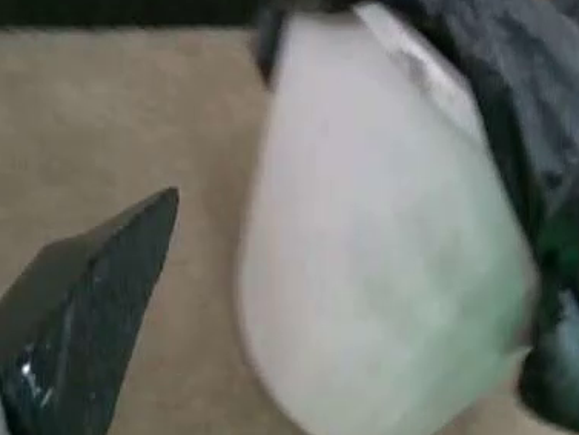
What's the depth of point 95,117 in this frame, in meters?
0.474 m
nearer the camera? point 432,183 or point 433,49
Point 433,49
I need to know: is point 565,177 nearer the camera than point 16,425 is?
No
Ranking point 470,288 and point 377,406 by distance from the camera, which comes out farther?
Point 377,406
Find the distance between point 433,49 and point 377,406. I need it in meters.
0.208 m
